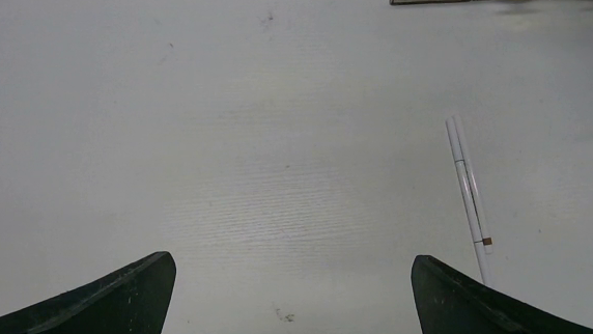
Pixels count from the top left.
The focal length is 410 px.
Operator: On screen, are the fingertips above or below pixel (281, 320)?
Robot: above
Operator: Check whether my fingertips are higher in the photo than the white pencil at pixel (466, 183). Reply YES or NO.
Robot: NO
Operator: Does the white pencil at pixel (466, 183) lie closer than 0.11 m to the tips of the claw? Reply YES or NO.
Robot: NO
